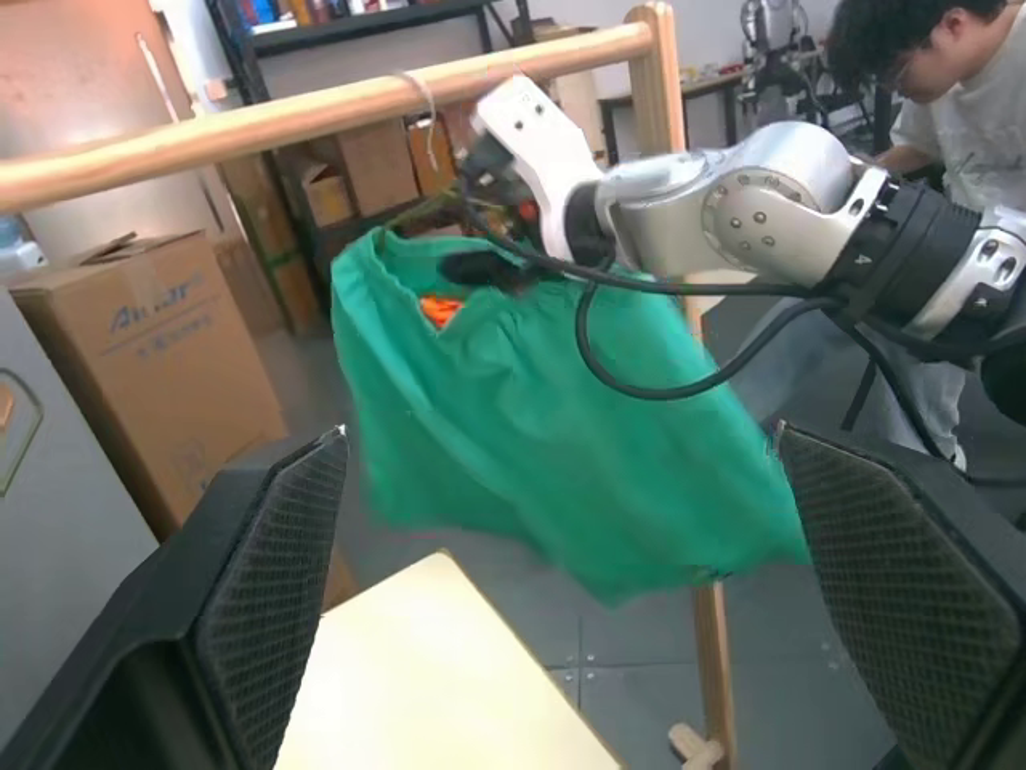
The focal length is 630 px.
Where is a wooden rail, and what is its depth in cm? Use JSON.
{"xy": [287, 121], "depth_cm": 38.1}
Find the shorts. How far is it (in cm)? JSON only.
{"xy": [547, 433], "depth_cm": 44.1}
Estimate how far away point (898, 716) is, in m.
0.075
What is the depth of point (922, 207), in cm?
25.4
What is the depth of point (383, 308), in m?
0.464
